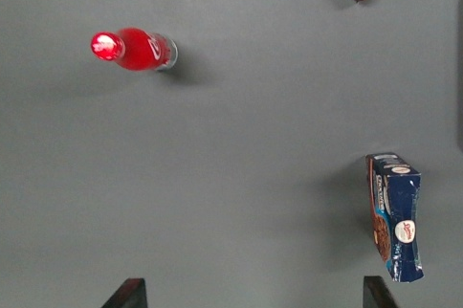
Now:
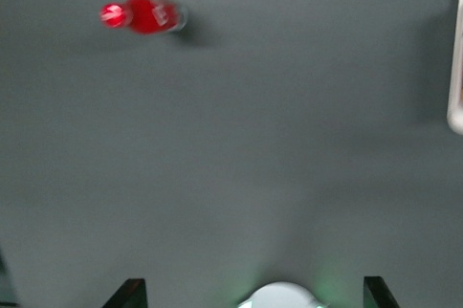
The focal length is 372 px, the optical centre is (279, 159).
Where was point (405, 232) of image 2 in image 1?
hidden
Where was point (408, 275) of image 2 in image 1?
out of view
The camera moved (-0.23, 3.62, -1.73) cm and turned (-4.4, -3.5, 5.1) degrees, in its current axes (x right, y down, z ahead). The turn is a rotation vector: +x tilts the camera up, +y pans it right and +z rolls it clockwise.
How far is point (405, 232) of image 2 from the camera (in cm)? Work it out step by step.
In image 1: hidden, so can't triangulate
Depth ≈ 66.8 cm
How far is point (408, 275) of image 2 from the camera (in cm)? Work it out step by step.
In image 1: out of view, so can't triangulate
Depth ≈ 69.5 cm
